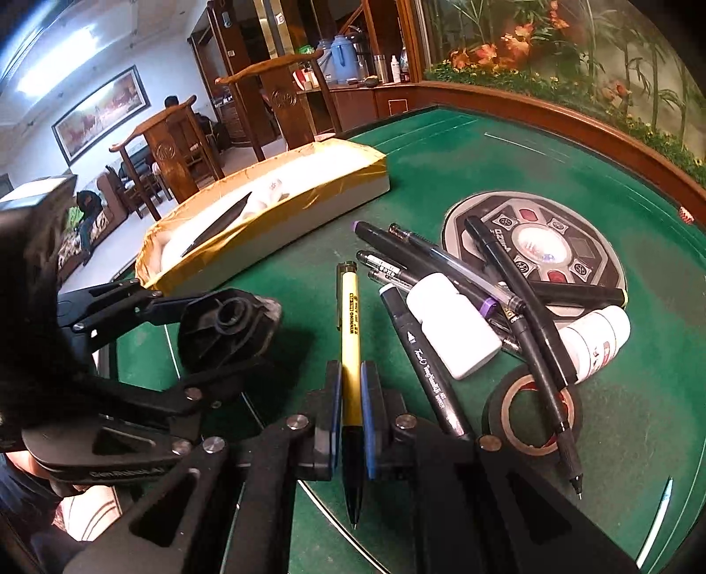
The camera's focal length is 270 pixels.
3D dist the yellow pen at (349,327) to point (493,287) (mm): 89
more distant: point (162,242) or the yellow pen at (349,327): point (162,242)
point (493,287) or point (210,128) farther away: point (210,128)
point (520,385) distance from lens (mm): 120
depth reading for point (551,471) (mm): 94
